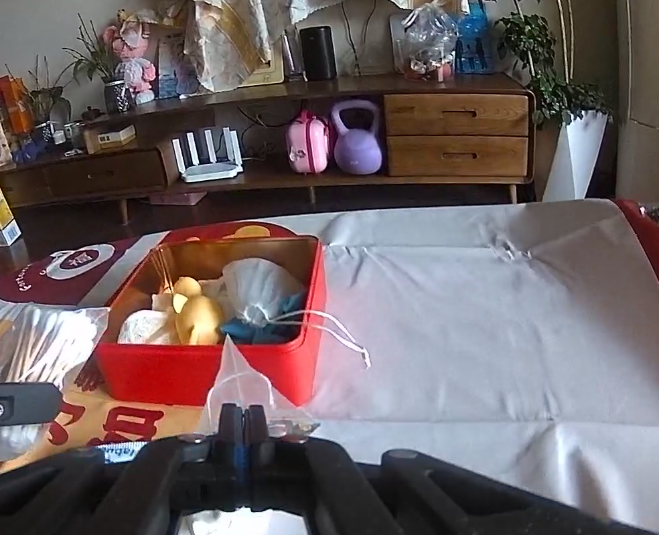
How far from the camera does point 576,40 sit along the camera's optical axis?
4.956ft

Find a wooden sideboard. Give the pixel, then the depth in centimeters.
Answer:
(455, 136), 161.0 centimeters

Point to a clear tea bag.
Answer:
[237,385]

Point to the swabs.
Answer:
[47, 345]

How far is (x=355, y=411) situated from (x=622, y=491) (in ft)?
0.695

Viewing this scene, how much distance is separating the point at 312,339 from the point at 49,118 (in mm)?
2241

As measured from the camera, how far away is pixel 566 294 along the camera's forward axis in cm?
47.9

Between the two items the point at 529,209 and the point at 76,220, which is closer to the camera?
the point at 529,209

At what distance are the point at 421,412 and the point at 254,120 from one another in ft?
6.003

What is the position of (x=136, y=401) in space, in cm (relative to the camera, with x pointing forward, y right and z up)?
(38.6, -15.9, -11.2)

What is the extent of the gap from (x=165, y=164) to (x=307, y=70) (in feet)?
2.152

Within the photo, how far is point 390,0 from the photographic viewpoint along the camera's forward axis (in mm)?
1694

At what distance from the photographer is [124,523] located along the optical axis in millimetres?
58

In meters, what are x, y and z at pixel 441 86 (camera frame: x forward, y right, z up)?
(1.573, 0.388, 0.601)

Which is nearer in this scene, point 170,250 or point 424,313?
point 424,313

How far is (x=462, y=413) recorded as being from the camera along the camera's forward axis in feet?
1.176

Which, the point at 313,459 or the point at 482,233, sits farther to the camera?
the point at 482,233

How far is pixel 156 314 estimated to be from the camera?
42.4 cm

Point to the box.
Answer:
[206,370]

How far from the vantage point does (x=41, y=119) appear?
80.44 inches

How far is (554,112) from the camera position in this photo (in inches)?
58.81
